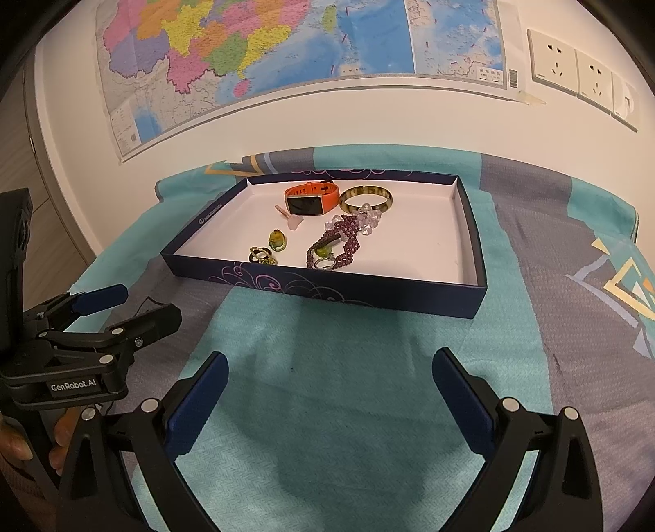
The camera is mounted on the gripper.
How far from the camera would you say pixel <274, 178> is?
0.334 m.

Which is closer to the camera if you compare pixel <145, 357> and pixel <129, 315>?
Pixel <145, 357>.

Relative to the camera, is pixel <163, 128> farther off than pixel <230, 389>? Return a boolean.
True

